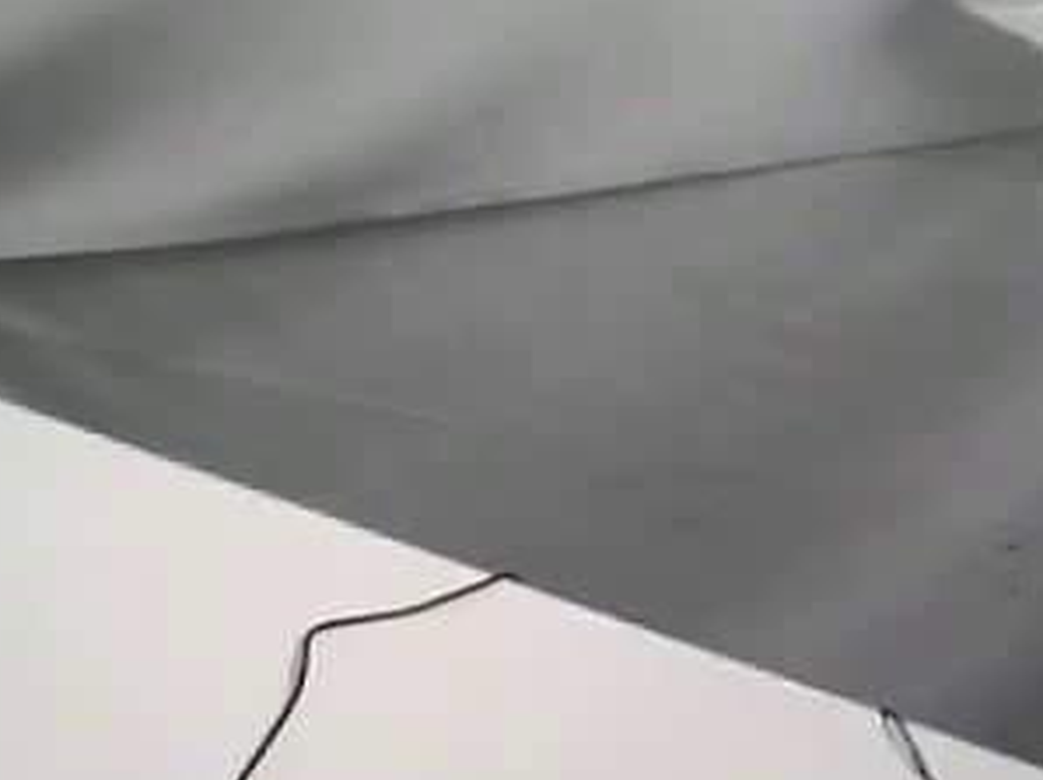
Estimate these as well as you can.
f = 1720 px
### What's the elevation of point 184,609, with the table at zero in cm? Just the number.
0.0

